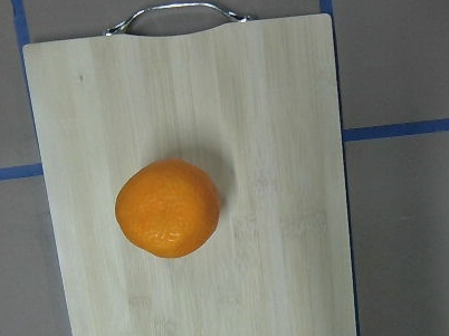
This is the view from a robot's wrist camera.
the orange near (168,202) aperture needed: 71 millimeters.
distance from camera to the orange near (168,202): 356 millimeters.
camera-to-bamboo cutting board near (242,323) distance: 445 millimeters.
